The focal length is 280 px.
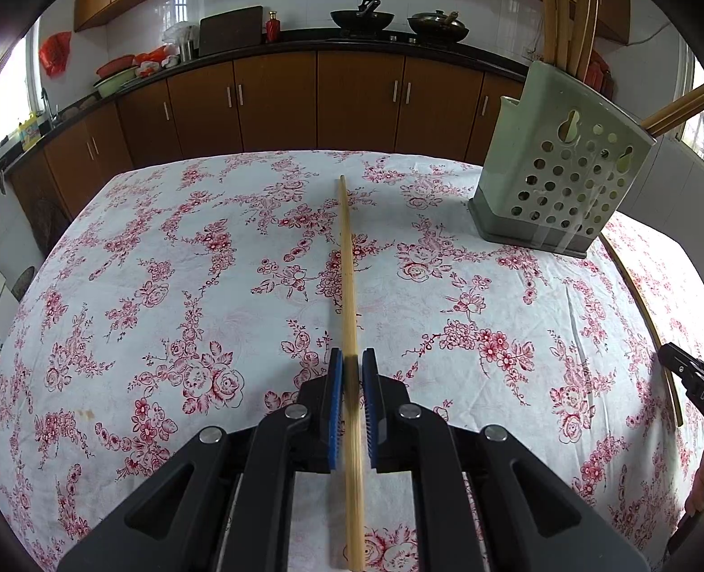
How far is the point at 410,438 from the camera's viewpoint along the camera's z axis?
0.220ft

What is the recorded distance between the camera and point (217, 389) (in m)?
0.115

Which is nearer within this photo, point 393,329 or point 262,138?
point 393,329

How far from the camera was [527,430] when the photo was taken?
0.348 feet

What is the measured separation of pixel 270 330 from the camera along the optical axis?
0.139 metres

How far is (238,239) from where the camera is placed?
0.183 meters

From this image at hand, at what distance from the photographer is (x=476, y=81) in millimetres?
922

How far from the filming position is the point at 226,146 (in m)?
1.185

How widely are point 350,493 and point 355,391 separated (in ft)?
0.151

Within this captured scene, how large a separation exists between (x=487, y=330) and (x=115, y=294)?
9.71 inches

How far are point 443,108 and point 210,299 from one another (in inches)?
52.44

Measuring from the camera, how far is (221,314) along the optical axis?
0.469 feet

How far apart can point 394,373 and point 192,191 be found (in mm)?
239

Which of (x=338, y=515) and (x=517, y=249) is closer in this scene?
(x=338, y=515)

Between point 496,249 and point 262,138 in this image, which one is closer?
point 496,249

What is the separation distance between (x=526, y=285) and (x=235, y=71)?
1.356 meters

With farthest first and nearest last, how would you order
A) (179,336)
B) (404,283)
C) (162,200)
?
(162,200) → (404,283) → (179,336)

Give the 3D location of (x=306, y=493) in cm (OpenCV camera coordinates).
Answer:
(-1.9, 8.5, 8.9)

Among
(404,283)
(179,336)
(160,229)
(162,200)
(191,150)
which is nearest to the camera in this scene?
(179,336)

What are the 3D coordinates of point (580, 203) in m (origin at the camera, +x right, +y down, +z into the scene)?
(0.181, -0.066, 0.158)

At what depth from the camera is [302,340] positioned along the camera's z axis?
13.7 cm

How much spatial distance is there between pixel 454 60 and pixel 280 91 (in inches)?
31.12

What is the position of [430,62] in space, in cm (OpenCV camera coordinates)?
(34.1, -97.3, 88.0)
